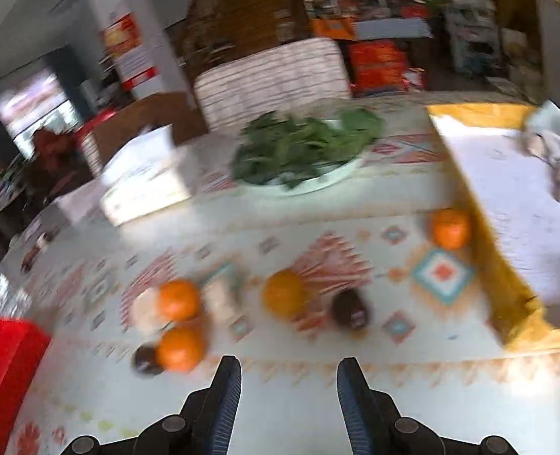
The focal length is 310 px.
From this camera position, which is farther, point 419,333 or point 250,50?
point 250,50

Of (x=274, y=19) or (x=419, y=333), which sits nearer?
(x=419, y=333)

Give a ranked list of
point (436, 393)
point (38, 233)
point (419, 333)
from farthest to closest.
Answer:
point (38, 233) > point (419, 333) > point (436, 393)

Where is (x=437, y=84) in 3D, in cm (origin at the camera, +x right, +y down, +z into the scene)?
(149.2, -147.0, 255.1)

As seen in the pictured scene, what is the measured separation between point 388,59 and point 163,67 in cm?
179.3

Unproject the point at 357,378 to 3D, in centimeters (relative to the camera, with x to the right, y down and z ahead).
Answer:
(2.6, 5.0, 9.3)

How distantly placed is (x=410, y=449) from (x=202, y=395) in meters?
0.063

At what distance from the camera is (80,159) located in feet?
10.671

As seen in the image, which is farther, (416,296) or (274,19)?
(274,19)

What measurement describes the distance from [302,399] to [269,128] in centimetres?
28.8

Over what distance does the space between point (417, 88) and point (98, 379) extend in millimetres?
2682

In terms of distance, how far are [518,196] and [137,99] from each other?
289.5cm

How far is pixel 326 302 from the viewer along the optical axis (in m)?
0.215

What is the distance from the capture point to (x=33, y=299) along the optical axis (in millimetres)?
398

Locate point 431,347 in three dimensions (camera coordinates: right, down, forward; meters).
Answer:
(0.092, 0.069, 0.161)

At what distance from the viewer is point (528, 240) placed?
19.1 centimetres

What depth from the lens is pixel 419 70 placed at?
7.258ft

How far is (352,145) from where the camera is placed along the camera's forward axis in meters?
0.313

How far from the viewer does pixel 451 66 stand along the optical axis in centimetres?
292.8

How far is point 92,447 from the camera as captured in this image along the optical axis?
54 mm

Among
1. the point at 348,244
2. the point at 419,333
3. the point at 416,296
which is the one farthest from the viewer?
the point at 348,244

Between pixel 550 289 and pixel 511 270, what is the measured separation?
68mm

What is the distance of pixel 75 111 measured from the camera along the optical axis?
4.987m
